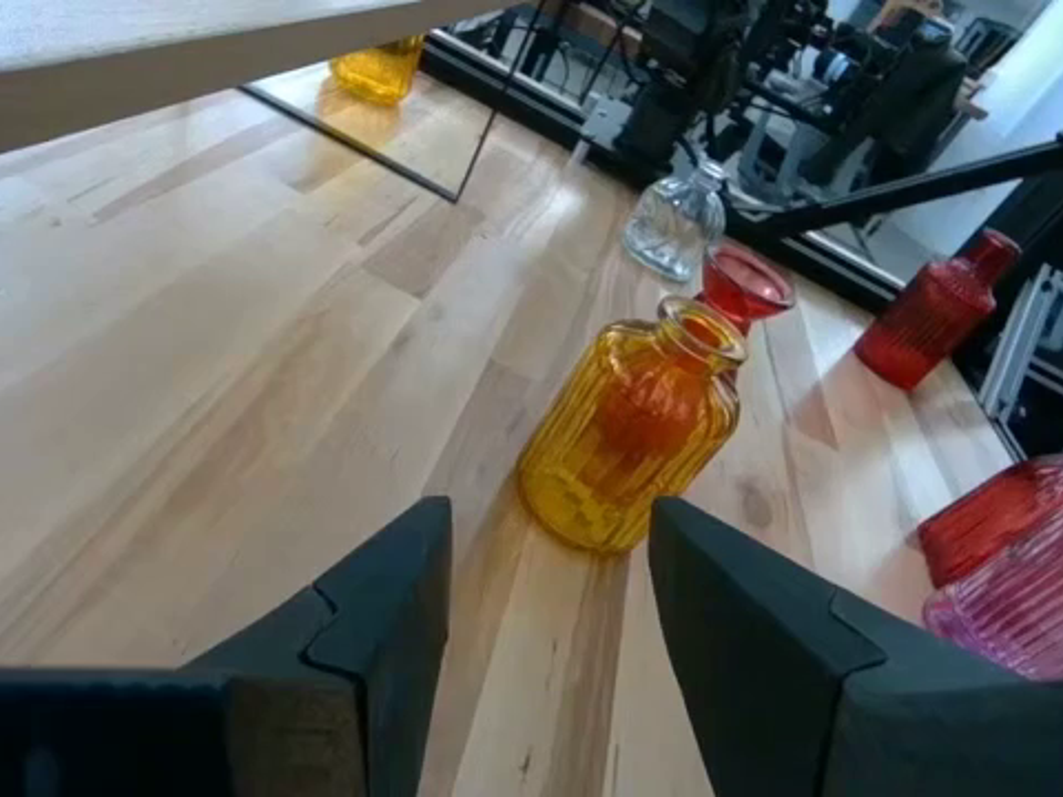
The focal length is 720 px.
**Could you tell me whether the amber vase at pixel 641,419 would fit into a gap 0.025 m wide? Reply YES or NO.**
NO.

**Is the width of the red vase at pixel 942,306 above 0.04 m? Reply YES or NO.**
YES.

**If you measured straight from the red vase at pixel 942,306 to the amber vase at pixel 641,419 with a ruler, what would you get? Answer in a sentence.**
The estimated distance from the amber vase at pixel 641,419 to the red vase at pixel 942,306 is 0.415 m.

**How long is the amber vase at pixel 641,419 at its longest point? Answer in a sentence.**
The estimate for the length of the amber vase at pixel 641,419 is 0.101 m.

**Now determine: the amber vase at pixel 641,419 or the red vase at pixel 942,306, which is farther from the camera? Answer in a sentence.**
As for the amber vase at pixel 641,419 and the red vase at pixel 942,306, the farther away is the red vase.

